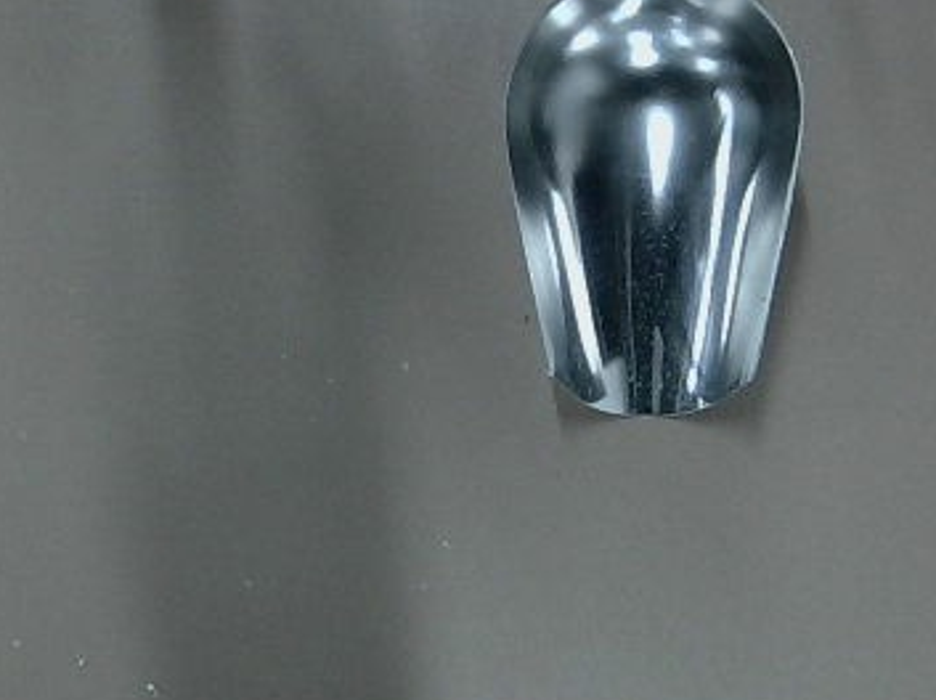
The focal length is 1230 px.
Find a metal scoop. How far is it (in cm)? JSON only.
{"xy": [656, 83], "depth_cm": 39.7}
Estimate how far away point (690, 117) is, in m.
0.398
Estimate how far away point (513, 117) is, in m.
0.404
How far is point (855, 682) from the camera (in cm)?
40.9
